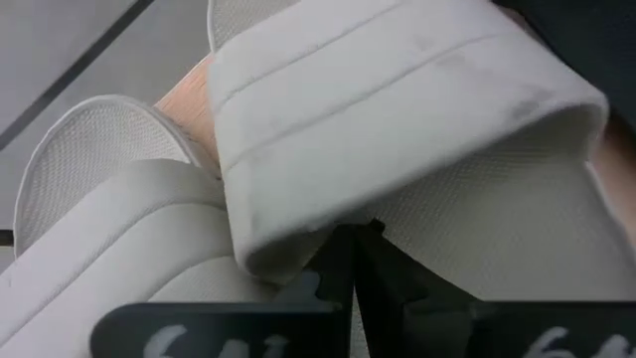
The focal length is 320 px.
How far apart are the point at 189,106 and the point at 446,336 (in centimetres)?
16.5

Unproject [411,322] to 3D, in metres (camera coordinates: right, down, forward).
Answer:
(0.015, 0.024, 0.055)

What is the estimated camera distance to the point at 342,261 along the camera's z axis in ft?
0.253

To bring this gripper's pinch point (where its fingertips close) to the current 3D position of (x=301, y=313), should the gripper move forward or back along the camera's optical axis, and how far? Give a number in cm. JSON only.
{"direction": "back", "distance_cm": 7.4}

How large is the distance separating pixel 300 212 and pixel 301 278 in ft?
0.094

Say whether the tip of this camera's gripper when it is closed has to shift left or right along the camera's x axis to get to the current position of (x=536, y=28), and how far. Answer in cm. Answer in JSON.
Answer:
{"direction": "right", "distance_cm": 8.0}

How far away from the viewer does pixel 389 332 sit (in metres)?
0.068

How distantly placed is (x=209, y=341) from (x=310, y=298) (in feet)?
0.086

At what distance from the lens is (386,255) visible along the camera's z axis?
0.266 ft

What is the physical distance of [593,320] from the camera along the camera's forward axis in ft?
0.116

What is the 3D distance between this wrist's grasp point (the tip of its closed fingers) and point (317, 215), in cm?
2.2

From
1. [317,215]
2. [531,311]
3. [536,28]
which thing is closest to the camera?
[531,311]

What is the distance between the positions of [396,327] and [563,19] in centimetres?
14.1

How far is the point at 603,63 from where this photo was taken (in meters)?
0.121

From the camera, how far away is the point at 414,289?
63mm

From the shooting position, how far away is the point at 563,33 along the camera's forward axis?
127 millimetres

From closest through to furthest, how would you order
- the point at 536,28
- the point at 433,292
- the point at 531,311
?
the point at 531,311, the point at 433,292, the point at 536,28

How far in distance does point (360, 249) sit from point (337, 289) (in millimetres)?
26

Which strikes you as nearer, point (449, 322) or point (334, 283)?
point (449, 322)

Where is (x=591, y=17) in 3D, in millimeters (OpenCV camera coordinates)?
(106, -64, 125)

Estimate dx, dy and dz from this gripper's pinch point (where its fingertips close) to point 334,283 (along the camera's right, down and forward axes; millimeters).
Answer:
(-7, 2, -44)

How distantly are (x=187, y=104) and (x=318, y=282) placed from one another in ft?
0.458

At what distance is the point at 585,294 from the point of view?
0.120m

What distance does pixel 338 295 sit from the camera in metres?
0.061

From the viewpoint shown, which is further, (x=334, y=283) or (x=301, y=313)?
(x=334, y=283)

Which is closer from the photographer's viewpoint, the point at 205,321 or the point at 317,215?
the point at 205,321

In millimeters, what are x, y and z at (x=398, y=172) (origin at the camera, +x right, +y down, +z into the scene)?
(23, -3, 94)
